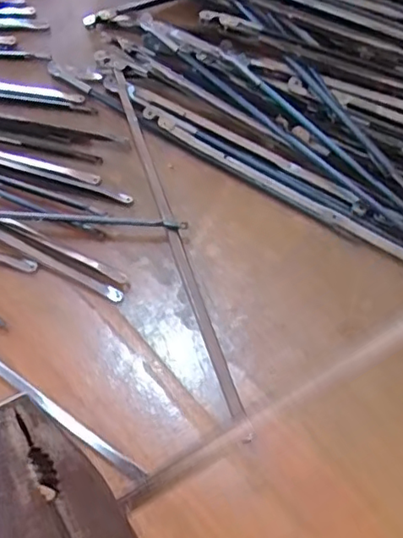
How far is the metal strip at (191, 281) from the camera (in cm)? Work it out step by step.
Opposite edges: (114, 72), (248, 443)
Real span ≈ 16.7 cm
Span in the image = √((248 - 114)² + (443 - 72)²) = 394 px
Focal length ≈ 590 px
Distance from the camera = focal length · real span / span in the image = 590 · 16.7 / 394 = 25.0 cm
